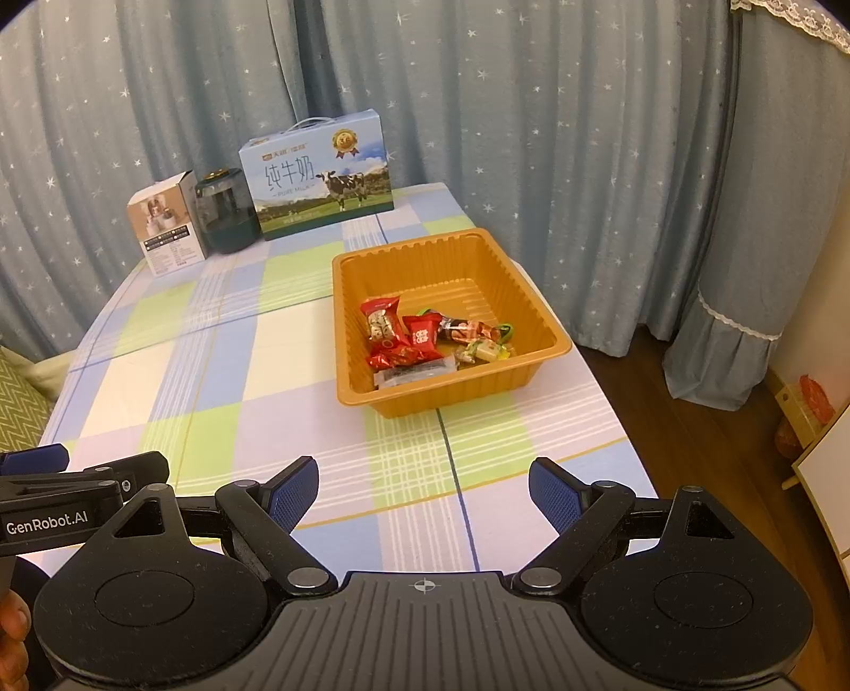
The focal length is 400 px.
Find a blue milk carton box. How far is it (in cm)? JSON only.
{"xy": [323, 174], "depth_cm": 68.3}
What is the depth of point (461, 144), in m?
0.89
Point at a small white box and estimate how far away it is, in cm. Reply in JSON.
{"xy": [163, 217], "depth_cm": 63.8}
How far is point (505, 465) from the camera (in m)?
0.34
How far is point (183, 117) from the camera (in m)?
0.68
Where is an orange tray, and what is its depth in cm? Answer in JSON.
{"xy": [458, 274], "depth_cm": 55.1}
